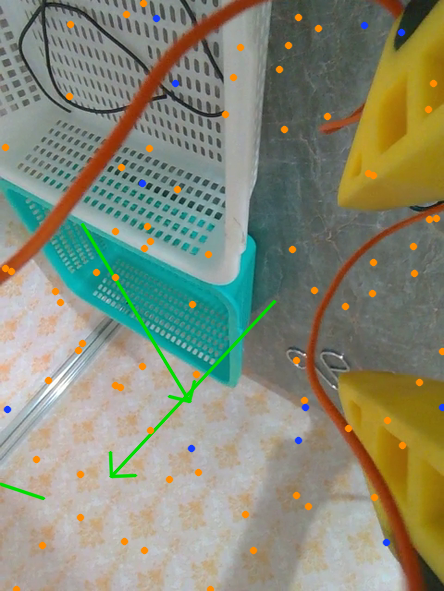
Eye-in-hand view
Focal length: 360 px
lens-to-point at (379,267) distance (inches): 13.7
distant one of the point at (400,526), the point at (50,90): point at (50,90)
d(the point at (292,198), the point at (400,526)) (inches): 12.3
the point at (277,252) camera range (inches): 16.4
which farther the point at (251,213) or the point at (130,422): point at (130,422)
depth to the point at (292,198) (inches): 13.5
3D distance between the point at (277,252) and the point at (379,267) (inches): 4.5
